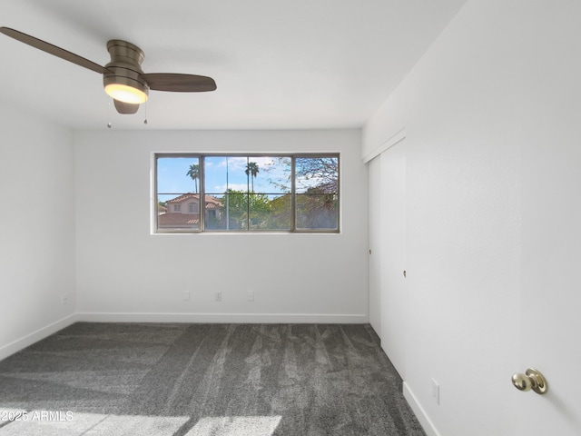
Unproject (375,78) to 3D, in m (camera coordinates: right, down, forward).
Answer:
(0.66, -1.08, 2.00)

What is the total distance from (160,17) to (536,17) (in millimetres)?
1646

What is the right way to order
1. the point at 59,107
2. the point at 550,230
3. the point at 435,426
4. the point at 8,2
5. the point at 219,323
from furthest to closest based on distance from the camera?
the point at 219,323, the point at 59,107, the point at 435,426, the point at 8,2, the point at 550,230

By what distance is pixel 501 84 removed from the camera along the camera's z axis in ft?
3.44

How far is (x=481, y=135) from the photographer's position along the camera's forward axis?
1.17m

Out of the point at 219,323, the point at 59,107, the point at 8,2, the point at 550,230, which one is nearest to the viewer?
the point at 550,230

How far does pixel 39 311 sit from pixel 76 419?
1.70 meters

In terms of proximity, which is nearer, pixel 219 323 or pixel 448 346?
pixel 448 346

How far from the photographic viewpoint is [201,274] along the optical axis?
10.8 ft

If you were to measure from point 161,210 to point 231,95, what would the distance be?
1.94m

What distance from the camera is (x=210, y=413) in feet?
5.98

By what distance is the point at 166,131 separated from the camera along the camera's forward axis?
3.29 m

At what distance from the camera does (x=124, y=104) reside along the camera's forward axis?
1.71 m

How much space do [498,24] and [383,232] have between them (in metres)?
1.87

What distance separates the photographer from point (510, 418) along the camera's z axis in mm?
1013

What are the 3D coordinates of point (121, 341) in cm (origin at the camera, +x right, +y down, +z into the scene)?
(-185, 135, 283)

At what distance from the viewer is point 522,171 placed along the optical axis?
0.93 meters

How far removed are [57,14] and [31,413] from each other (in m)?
2.58

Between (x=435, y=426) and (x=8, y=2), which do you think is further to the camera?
(x=435, y=426)

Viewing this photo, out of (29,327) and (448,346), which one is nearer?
(448,346)

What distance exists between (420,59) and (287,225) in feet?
7.28

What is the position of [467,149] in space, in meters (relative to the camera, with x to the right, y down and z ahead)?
(0.87, -0.34, 1.27)

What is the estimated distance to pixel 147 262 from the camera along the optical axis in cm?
330
